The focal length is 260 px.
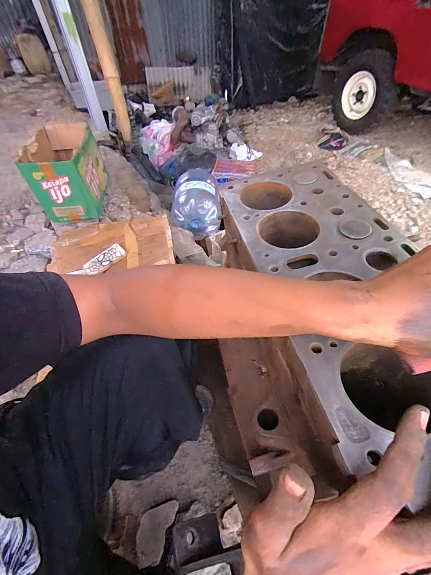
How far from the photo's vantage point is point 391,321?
0.603 ft

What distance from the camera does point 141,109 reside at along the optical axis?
6.887 ft

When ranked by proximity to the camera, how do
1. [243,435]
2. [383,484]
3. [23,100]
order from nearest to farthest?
[383,484] → [243,435] → [23,100]

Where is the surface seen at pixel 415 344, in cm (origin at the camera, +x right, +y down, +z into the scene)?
(13.8, 3.9, 18.2)

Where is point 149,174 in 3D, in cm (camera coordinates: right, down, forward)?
(-43.3, -74.4, 173.7)

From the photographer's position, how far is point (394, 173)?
226.3 cm

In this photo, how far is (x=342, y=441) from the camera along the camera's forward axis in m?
0.198

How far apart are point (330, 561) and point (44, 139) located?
1.417m

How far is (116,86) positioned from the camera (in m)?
1.591

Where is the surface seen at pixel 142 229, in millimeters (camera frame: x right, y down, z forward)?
(-292, -232, 1053)

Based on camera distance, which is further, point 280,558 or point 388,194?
point 388,194

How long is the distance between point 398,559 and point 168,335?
241 mm

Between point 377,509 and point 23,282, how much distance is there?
12.49 inches

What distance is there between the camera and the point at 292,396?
0.972 feet

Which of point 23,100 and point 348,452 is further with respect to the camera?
point 23,100

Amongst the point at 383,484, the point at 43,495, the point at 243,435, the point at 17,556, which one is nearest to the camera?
the point at 383,484

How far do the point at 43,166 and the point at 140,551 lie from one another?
3.681ft

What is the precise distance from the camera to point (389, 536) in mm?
162

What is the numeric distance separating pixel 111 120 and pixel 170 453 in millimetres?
2396

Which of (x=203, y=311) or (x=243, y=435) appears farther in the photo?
(x=243, y=435)

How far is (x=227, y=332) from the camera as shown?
0.258 metres

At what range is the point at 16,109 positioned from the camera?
6.269 ft

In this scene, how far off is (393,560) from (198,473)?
0.551 metres
